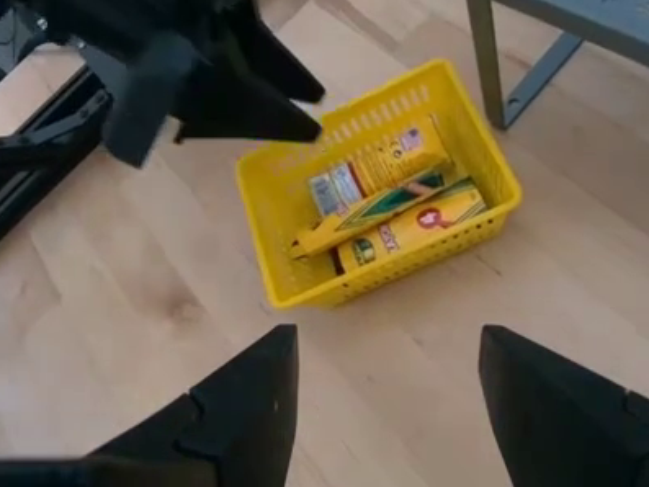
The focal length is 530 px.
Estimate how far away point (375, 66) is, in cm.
41.7
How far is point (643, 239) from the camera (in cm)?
30.7
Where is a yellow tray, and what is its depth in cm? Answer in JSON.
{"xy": [375, 116], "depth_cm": 35.1}
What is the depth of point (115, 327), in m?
0.414
